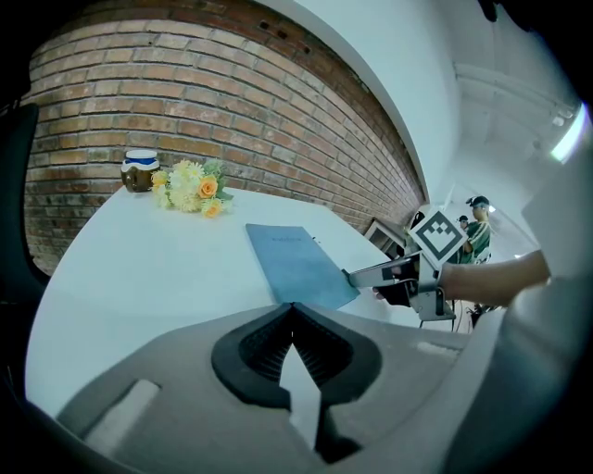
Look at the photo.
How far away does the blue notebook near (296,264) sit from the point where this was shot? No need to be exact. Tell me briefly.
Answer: It's 0.24 m away.
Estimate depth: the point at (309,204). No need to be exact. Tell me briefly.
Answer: Roughly 0.64 m from the viewpoint.
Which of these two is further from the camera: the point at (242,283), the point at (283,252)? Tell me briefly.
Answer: the point at (283,252)
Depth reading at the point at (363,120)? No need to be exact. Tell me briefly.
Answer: Maybe 0.62 m.
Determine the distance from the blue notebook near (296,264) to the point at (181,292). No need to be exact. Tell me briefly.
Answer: It comes to 0.18 m.
